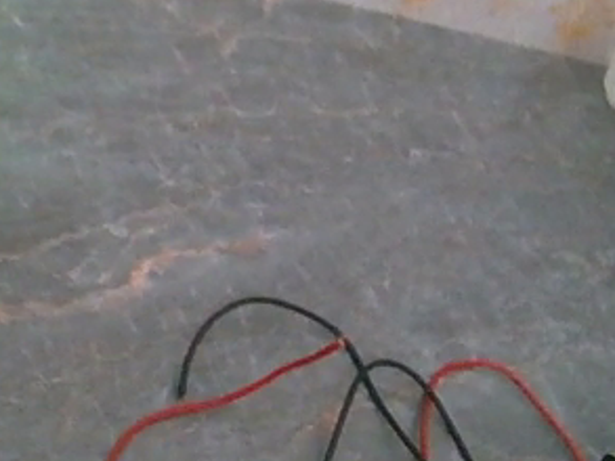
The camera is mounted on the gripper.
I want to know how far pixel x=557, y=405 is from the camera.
0.453 m.
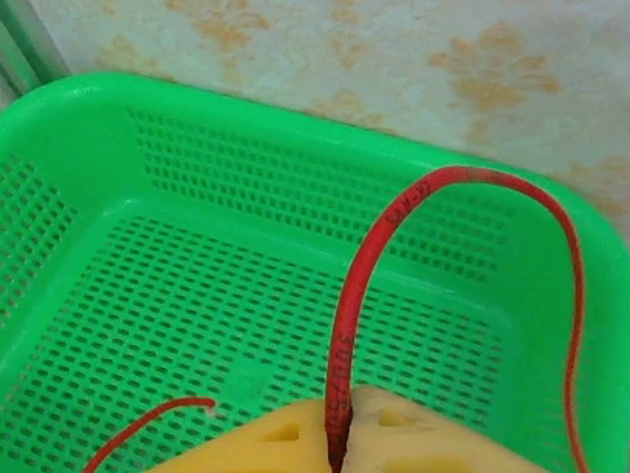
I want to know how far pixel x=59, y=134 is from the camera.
0.381 m.
